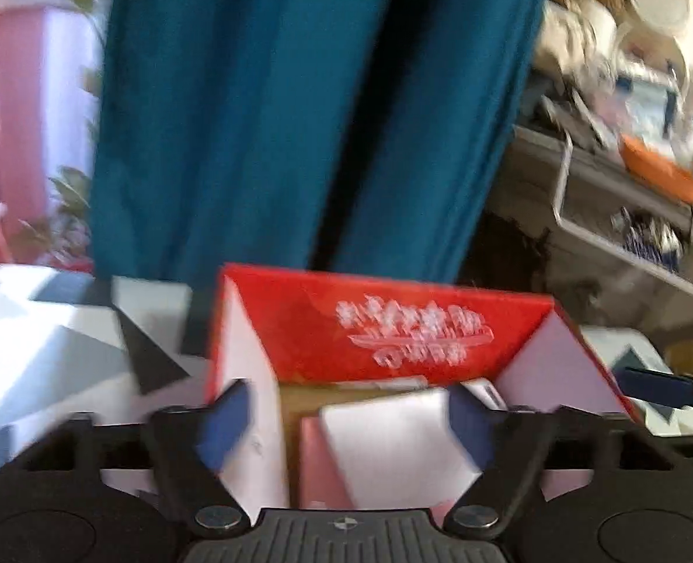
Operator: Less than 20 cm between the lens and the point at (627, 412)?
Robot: No.
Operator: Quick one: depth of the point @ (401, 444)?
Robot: 32.4 cm.
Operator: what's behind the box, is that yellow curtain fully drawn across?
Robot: The curtain is teal, and it doesn't cover the whole background.
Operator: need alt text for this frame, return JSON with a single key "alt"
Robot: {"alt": "Gripper facing an open red box on a geometric-patterned surface, with a curtain and cluttered shelves behind"}
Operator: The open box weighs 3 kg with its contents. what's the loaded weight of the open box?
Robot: 3 kg
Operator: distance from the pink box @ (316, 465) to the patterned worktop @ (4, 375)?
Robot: 30.0 cm.
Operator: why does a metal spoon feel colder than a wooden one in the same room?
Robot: Metal conducts heat away from your hand faster than wood does.
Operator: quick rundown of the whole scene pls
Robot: A black gripper is in the foreground, in front of an open red box with pale inner sides and a white item inside. The box sits on a surface with a grey, white and dark geometric pattern. Behind it are a teal curtain, a plant on the left and cluttered shelves on the right.
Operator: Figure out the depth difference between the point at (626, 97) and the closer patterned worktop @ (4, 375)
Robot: 31.5 cm.
